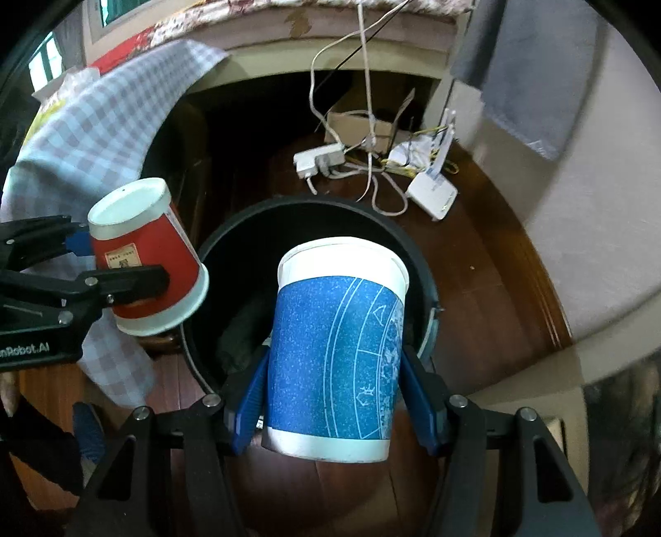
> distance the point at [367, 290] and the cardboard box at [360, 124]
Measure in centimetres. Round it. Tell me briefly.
approx 69 cm
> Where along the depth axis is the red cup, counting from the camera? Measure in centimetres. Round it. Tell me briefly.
Depth: 11 cm.
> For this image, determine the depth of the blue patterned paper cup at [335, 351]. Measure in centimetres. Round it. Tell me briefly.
About 8 cm from the camera.
